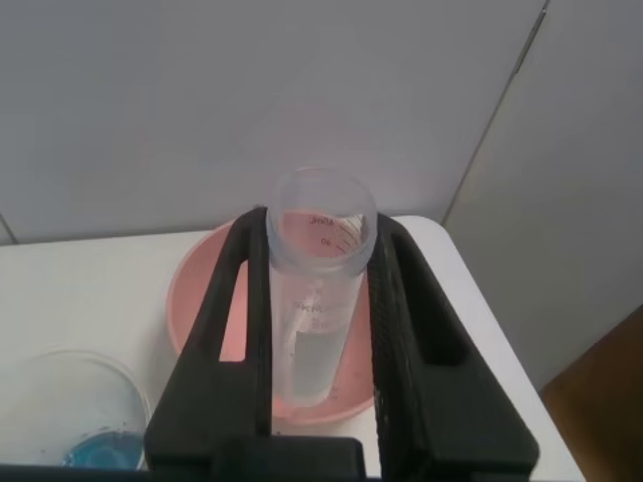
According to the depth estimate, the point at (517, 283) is 584 millimetres from the camera.
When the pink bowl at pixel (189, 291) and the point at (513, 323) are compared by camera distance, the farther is the point at (513, 323).
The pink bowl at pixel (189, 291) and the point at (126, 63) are 151 millimetres apart.
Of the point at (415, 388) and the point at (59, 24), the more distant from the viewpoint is the point at (59, 24).
